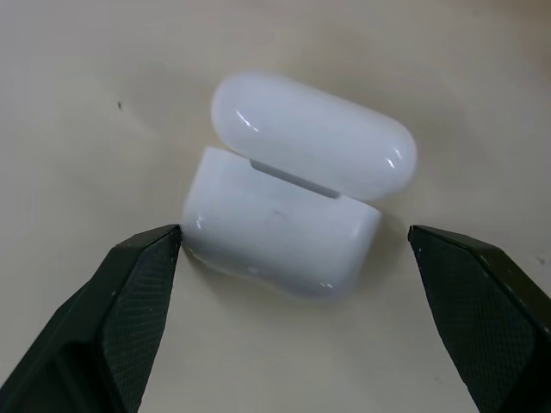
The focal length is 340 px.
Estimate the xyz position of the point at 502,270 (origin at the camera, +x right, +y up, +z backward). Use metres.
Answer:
(0.045, -0.013, -0.067)

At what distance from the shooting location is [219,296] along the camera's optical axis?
10.2cm

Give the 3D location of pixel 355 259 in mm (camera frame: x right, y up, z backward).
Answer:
(20, -13, -86)

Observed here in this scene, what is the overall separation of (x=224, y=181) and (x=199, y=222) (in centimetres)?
1.3

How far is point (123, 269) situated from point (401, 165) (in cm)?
6.6

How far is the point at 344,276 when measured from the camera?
3.35 inches

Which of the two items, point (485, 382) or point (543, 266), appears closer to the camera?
point (485, 382)

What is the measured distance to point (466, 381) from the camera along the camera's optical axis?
0.07 m

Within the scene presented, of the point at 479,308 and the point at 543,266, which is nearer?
the point at 479,308

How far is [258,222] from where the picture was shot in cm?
8.6

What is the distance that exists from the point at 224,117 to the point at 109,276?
0.145ft

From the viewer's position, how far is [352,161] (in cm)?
8.0

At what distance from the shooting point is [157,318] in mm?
78

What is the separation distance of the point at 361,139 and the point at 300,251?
3.1 cm

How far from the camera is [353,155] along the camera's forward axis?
8.0 centimetres

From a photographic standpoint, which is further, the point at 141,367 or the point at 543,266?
the point at 543,266

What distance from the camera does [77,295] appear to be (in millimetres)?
62

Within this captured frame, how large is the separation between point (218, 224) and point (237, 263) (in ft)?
0.04

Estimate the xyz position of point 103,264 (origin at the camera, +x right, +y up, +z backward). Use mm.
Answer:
(-34, -11, -68)

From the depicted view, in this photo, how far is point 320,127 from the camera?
0.262 feet

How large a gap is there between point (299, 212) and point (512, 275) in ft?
0.15
